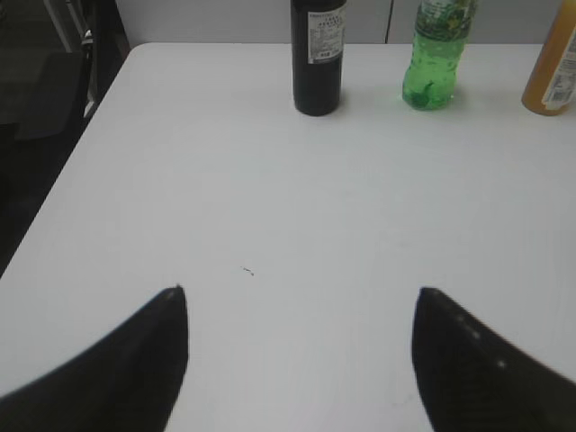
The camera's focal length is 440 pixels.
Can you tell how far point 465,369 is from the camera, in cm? I'd say 8.7 cm.
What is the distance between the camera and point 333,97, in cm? That's 53.4 cm.
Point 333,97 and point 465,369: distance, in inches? 18.7 in or so.
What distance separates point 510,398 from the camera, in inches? About 2.8 in from the camera.
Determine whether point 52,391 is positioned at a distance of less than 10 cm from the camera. yep
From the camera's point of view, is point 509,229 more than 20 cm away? yep
